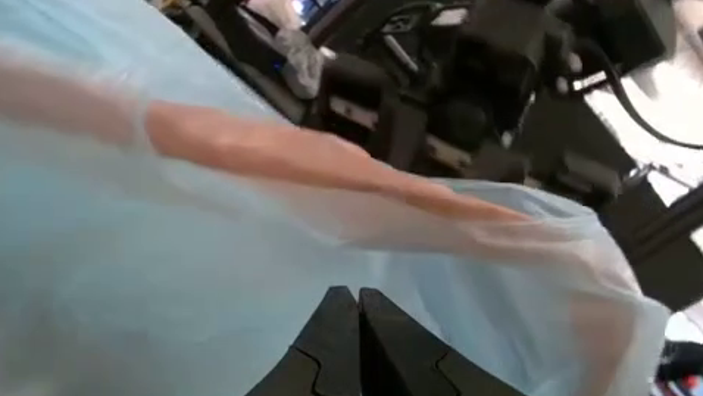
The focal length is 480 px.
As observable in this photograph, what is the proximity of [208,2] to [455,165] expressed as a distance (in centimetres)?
78.8

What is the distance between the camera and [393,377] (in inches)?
2.74

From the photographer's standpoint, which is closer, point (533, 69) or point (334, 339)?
point (334, 339)

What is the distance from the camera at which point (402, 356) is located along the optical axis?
2.81 inches

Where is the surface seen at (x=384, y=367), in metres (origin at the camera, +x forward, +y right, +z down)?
(0.074, 0.005, 0.027)

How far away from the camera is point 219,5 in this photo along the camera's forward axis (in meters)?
0.908

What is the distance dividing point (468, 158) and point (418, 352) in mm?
230

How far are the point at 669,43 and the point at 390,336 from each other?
29.9 centimetres

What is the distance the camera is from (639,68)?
299 millimetres

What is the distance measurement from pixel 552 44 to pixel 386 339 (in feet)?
0.767

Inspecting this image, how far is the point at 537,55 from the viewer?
0.848 ft

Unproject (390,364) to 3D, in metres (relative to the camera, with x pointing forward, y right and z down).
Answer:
(0.071, 0.006, 0.025)

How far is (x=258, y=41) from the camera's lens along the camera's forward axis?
2.959 ft

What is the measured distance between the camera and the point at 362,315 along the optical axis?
8.9cm

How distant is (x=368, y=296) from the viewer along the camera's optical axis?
10.0 centimetres

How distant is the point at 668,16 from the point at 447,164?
6.05 inches

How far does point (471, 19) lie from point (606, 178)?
0.383 ft

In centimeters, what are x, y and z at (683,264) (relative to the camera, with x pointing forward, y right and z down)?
(266.6, 178.1, 36.1)

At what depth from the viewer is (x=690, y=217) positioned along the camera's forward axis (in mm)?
566
